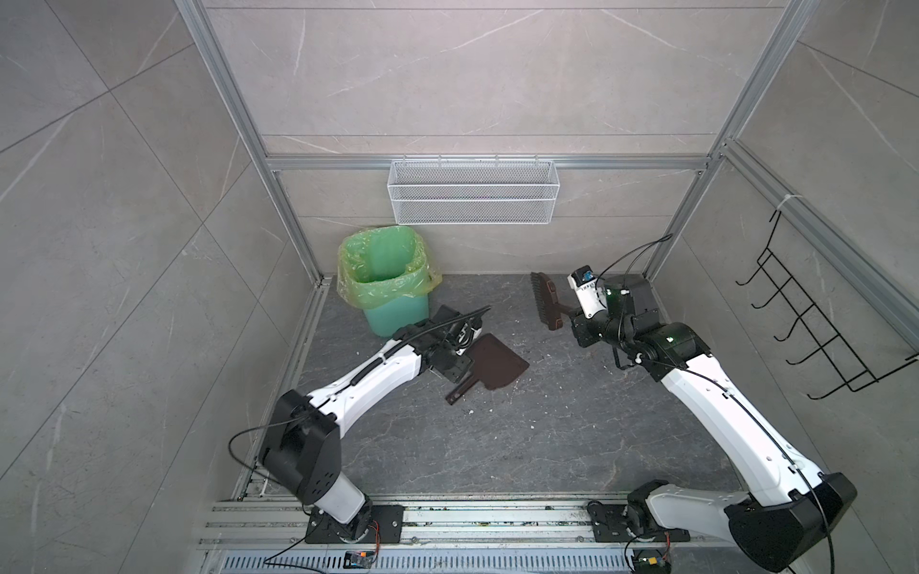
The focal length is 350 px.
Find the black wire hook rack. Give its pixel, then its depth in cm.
(830, 342), 63.5 cm
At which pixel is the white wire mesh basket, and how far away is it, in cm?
(418, 198), 95.5 cm
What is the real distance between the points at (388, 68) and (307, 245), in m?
0.607
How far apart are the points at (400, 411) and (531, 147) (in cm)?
77.7
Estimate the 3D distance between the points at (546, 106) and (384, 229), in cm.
52.5
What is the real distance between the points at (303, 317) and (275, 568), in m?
0.708
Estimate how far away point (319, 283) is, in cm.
124.8
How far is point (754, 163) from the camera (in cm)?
80.5
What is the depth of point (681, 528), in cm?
58.6
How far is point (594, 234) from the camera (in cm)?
113.8
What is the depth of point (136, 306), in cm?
59.4
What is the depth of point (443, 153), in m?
0.930
